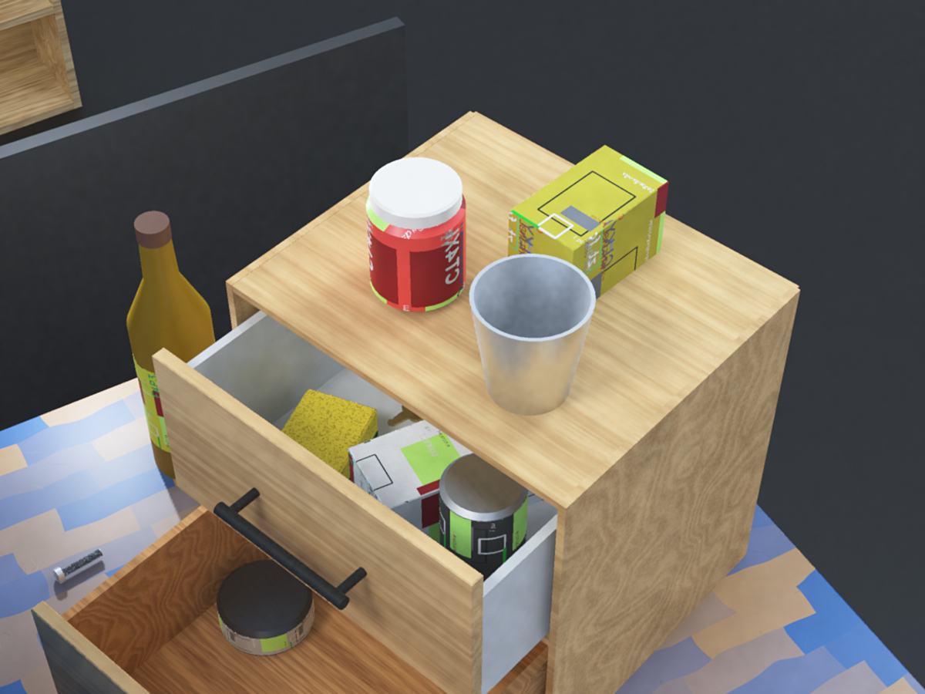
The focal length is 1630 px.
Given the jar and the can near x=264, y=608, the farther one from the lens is the can.
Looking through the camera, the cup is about 1.20 metres away.
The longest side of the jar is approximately 0.12 metres.
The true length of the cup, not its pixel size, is 0.11 metres.
